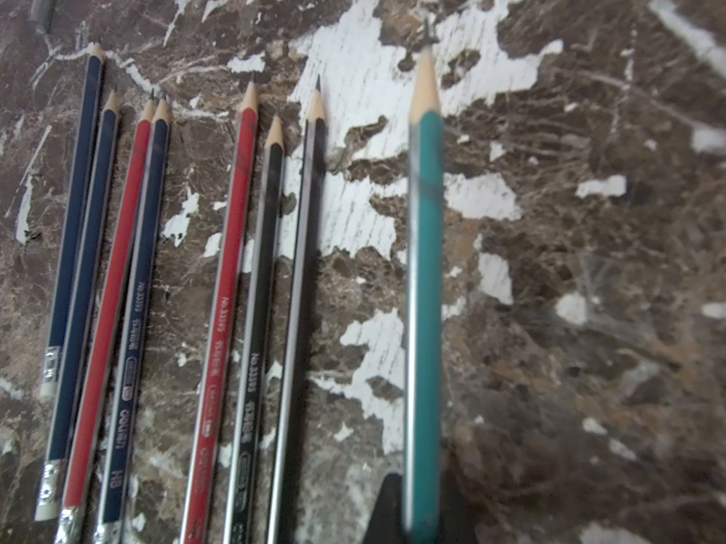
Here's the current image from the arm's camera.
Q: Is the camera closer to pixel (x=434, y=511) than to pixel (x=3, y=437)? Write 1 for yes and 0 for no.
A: 1
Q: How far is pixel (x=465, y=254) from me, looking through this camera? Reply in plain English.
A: 109 mm.
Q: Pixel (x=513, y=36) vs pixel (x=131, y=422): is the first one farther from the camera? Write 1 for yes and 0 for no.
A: 0
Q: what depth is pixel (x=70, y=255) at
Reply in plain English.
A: Somewhere near 202 mm.
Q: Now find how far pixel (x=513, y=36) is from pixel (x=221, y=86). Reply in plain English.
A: About 128 mm.
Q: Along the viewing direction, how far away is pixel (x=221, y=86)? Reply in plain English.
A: Approximately 184 mm.
